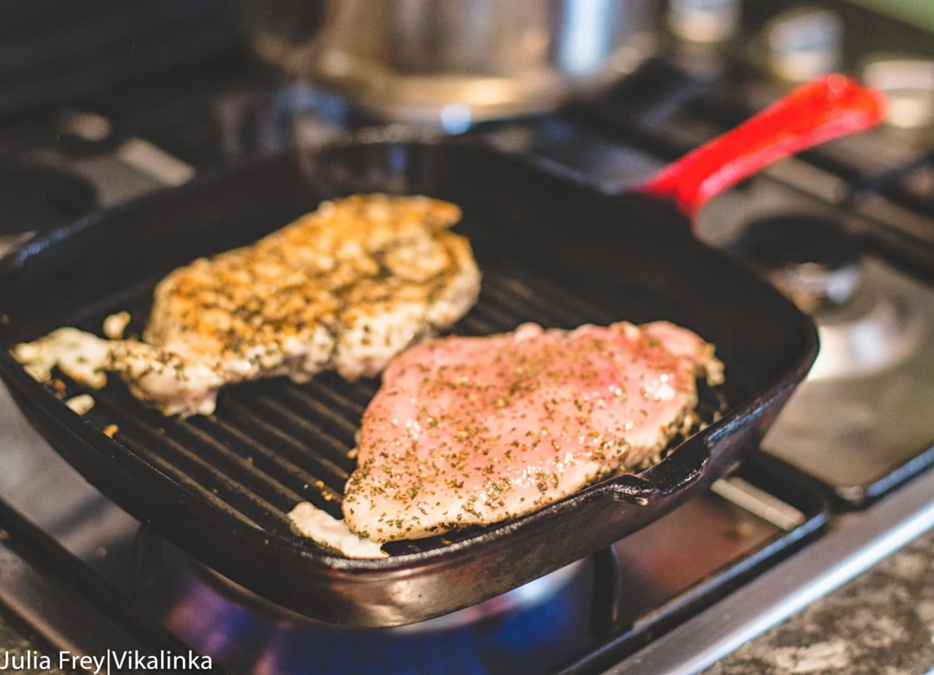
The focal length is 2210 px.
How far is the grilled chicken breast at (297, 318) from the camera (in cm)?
92.6
